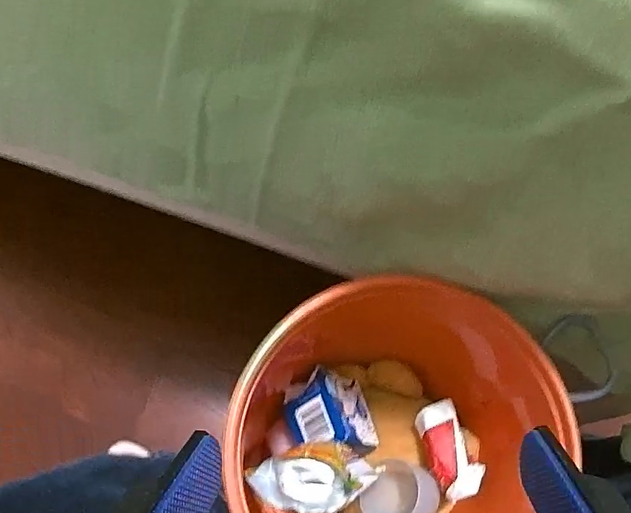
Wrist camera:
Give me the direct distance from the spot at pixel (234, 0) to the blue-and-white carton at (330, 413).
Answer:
About 30 cm.
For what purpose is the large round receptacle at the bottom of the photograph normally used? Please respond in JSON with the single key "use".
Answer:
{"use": "holding items or waste"}
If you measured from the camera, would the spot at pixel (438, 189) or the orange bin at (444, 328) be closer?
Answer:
Pretty sure it's the spot at pixel (438, 189).
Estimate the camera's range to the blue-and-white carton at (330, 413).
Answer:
The blue-and-white carton at (330, 413) sits about 35 cm away.
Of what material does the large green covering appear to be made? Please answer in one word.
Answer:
Fabric
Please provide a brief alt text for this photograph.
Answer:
Assorted items inside an orange bin
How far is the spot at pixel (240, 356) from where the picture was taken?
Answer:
Somewhere near 52 cm.
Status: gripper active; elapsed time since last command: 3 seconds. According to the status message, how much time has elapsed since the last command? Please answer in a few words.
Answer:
3 seconds
